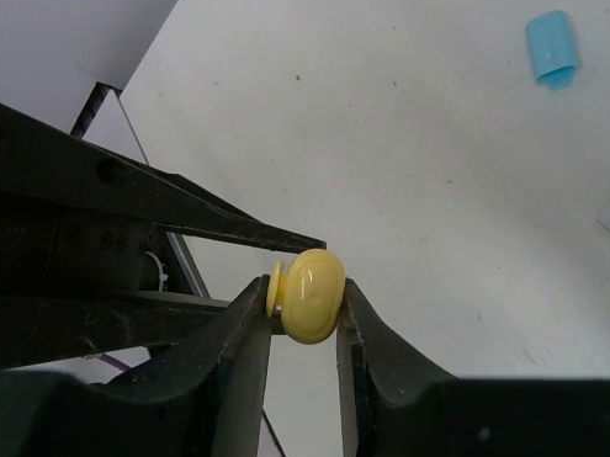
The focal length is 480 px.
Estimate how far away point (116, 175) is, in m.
0.15
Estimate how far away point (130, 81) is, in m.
0.63
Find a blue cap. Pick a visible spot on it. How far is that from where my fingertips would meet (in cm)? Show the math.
Where the fingertips would meet: at (306, 288), depth ~ 14.9 cm
Blue cap: at (550, 31), depth ~ 29.0 cm
Forward = object depth - fingertip depth = 29.0 - 14.9 = 14.1 cm
Right of the fingertips ~ 14.2 cm
Down from the fingertips ~ -14.0 cm
Straight-line distance = sqrt(forward**2 + right**2 + down**2) = sqrt(14.1**2 + 14.2**2 + (-14.0)**2) = 24.4 cm
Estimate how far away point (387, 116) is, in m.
0.38
